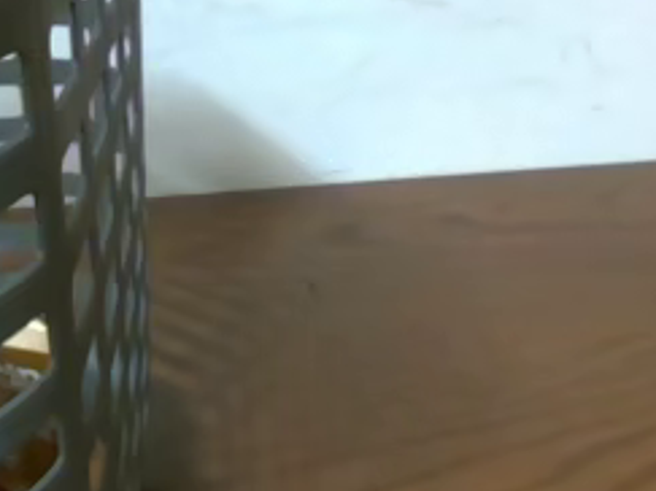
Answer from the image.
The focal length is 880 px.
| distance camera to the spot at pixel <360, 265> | 0.528 m. |
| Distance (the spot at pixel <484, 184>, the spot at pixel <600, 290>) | 0.159 m. |
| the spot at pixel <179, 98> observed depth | 0.601 m. |
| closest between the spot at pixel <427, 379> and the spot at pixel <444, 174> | The spot at pixel <427, 379>. |
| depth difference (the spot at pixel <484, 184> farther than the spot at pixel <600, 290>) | 0.136 m. |
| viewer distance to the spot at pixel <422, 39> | 0.600 m. |
